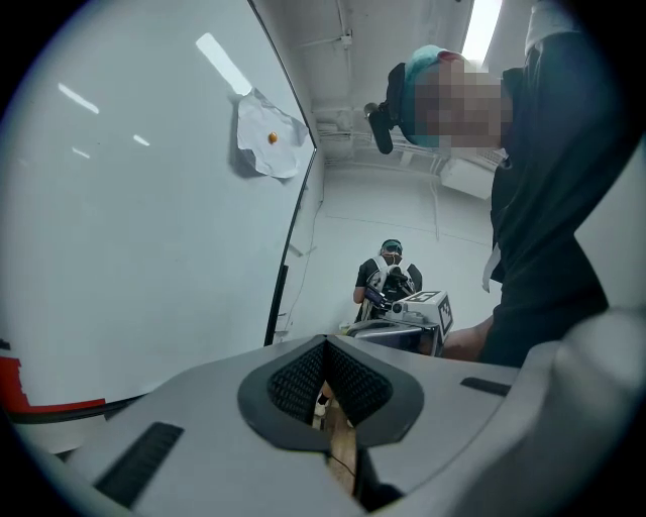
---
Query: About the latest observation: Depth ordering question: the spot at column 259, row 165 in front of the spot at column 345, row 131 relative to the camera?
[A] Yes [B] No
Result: A
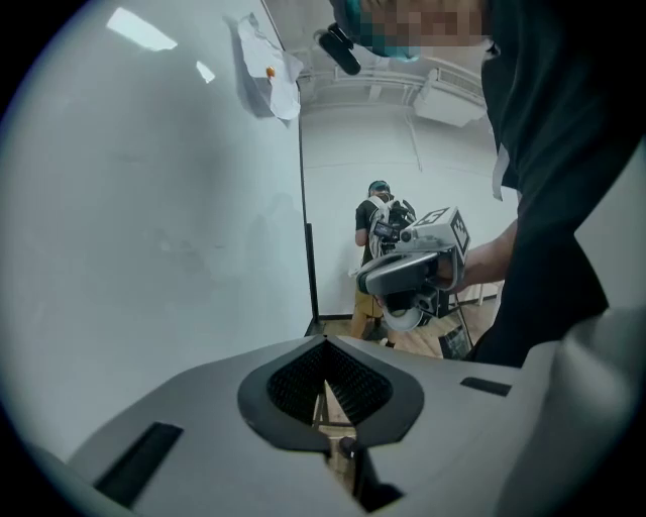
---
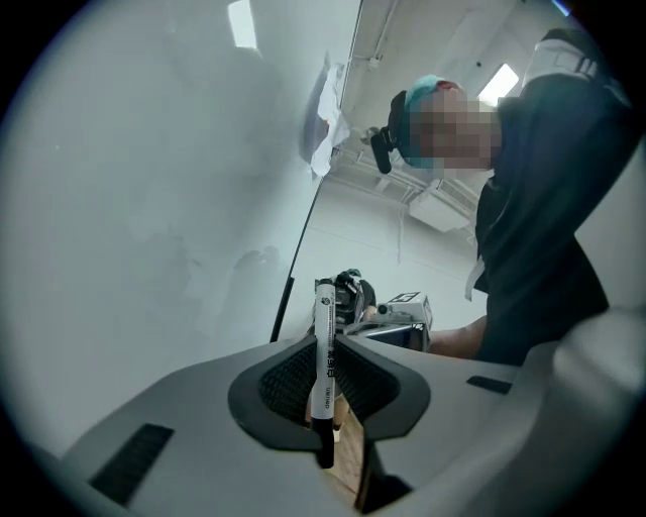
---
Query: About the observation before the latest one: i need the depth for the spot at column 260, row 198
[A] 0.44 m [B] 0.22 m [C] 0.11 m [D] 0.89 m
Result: B
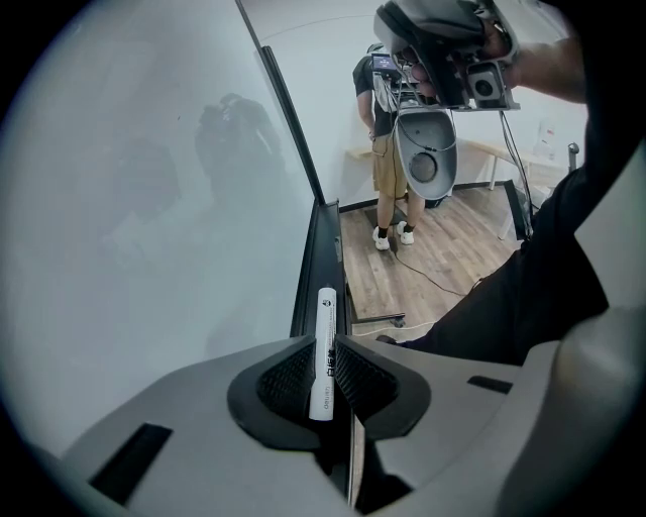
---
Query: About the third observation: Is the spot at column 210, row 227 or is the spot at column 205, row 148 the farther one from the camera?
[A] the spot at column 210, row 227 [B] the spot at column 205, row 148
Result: A
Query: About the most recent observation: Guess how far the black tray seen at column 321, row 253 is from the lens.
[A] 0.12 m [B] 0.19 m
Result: B
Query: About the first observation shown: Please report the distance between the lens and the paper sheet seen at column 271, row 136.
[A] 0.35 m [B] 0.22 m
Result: A
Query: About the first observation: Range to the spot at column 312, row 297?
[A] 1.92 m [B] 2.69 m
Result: A
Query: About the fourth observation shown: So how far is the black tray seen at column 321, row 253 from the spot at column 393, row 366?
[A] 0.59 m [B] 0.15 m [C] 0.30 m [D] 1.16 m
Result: B
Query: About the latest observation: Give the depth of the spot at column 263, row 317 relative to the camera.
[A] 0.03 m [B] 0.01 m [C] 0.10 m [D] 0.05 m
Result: C
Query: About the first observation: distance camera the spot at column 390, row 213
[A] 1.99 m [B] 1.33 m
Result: A
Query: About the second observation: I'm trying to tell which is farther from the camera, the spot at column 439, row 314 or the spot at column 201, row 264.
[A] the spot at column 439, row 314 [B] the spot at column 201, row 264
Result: A
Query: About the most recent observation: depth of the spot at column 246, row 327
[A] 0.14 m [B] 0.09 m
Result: B
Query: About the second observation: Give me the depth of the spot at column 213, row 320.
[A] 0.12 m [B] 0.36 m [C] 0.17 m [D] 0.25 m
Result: A
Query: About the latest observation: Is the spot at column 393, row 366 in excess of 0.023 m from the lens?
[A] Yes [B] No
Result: A
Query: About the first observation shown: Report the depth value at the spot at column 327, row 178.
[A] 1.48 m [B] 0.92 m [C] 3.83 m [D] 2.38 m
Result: D
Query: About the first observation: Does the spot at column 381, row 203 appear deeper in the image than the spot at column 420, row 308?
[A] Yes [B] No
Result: A
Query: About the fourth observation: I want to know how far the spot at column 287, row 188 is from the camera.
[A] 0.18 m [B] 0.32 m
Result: A
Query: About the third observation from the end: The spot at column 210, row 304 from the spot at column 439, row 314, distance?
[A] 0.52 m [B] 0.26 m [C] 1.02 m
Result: B
